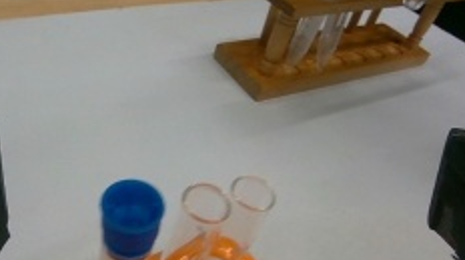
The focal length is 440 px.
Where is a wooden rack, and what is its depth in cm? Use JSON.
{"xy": [375, 51], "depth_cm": 44.4}
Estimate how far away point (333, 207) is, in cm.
28.6
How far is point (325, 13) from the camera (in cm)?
32.5
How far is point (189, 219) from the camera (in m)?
0.124
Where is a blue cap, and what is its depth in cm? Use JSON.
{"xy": [131, 203], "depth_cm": 11.4}
